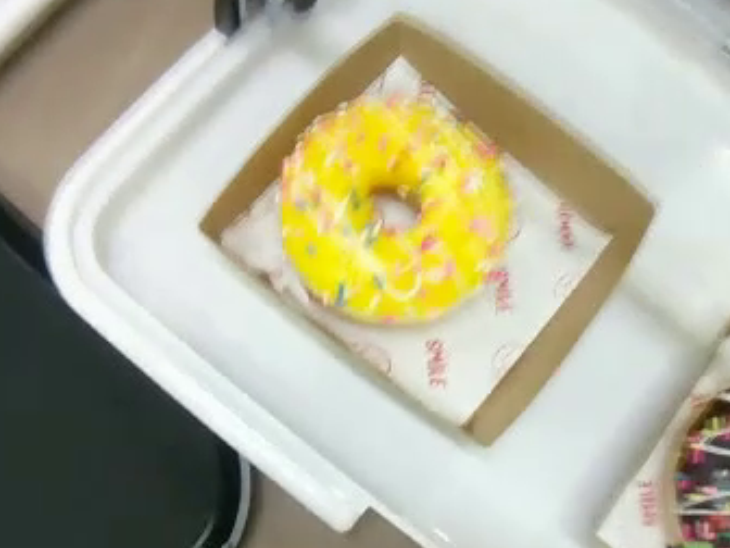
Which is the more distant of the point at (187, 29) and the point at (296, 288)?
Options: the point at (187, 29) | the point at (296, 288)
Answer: the point at (187, 29)
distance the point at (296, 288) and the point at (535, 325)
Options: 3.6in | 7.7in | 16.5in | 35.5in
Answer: 3.6in
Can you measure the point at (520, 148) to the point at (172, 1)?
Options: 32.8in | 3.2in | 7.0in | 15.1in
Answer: 7.0in
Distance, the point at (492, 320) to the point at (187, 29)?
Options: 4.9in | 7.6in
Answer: 7.6in
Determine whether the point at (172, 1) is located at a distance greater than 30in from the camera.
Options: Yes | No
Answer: No
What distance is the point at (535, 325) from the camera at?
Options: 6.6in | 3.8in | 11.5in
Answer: 11.5in
